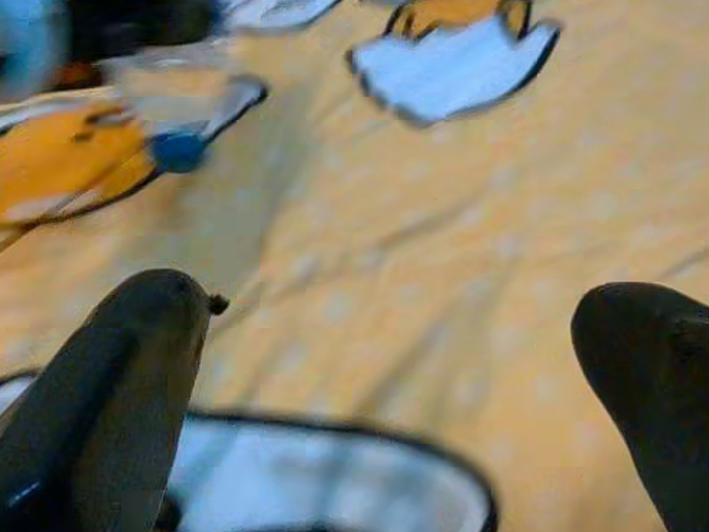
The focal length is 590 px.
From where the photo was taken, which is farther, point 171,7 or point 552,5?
point 552,5

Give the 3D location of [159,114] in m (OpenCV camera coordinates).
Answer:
(-0.094, -0.073, 0.279)

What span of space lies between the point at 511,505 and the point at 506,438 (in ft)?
0.074

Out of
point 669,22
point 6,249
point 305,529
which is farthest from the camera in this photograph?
point 669,22

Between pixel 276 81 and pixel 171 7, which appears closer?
pixel 171 7

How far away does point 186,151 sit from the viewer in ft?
0.993

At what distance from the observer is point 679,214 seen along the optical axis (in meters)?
0.252

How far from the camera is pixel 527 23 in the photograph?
0.364 metres

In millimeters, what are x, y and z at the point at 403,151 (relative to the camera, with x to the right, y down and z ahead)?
(26, -60, 304)

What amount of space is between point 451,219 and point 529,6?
0.196 metres

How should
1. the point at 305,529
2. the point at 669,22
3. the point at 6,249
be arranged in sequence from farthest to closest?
the point at 669,22, the point at 6,249, the point at 305,529

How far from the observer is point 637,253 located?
244 mm

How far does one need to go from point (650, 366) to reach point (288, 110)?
0.949 ft

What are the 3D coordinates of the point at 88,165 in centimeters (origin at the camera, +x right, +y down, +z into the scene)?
(-15.0, -5.7, 32.6)

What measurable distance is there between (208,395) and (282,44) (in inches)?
10.15

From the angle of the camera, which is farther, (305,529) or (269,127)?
(269,127)

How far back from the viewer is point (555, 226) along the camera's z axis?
10.17 inches

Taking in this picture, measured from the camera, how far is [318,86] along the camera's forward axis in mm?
352

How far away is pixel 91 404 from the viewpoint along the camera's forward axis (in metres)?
0.062

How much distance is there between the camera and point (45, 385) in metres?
0.064

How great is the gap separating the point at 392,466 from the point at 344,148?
0.168 metres

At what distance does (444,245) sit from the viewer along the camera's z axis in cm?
26.2

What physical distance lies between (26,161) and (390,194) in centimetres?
21.6
